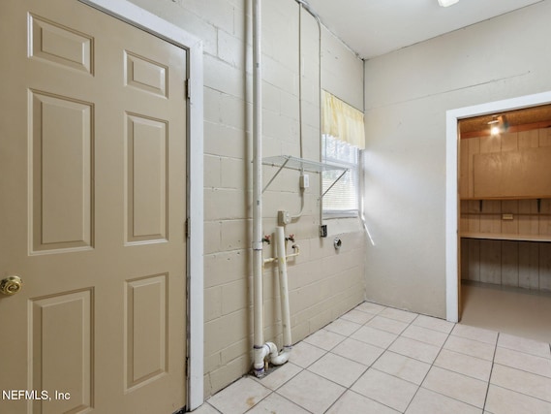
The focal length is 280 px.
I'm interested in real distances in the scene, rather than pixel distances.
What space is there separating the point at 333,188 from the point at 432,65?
5.68 feet

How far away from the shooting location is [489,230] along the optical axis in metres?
4.50

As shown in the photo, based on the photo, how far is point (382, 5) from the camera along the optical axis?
260cm

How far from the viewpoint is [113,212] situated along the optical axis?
4.61 ft

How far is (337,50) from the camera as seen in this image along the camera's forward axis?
311 centimetres

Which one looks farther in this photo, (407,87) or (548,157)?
(548,157)

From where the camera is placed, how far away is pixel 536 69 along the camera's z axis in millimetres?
2557

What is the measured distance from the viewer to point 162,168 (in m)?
1.59

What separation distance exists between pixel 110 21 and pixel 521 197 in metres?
5.10

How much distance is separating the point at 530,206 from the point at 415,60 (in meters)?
2.88

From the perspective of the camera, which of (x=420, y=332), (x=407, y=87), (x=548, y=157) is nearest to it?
(x=420, y=332)

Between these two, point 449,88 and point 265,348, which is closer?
point 265,348

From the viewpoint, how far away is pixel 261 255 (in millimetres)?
2052

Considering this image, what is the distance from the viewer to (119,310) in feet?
4.69

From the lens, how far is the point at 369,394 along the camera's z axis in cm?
183

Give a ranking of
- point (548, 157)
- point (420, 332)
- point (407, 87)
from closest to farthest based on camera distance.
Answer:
point (420, 332), point (407, 87), point (548, 157)

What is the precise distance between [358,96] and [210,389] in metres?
3.40

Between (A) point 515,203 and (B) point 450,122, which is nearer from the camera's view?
(B) point 450,122

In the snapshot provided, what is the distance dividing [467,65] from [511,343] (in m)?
2.70

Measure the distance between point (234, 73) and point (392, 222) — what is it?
248 centimetres

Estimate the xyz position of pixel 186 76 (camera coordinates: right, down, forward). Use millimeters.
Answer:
(-540, -790, 1690)

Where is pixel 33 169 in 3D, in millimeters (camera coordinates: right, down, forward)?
(-1023, -159, 1174)

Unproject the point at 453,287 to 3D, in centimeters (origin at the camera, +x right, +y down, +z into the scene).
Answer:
(189, 85, 299)
